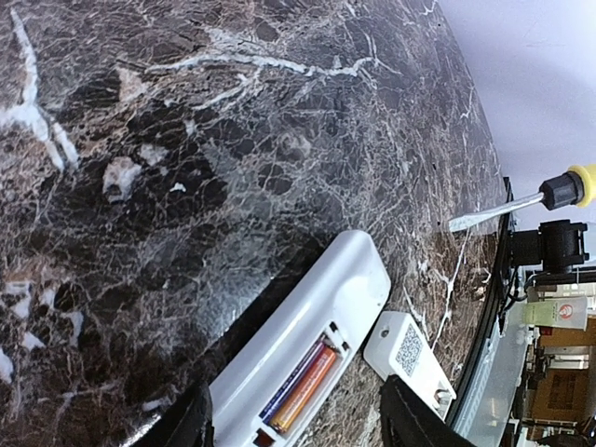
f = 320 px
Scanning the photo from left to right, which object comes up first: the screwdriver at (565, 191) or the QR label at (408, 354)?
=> the QR label
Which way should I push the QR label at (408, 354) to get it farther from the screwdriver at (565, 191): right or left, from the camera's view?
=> left
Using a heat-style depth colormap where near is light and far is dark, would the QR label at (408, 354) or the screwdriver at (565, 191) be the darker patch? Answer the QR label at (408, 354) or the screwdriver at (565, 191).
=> the QR label
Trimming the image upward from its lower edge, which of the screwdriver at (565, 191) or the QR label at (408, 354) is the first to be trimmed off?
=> the QR label
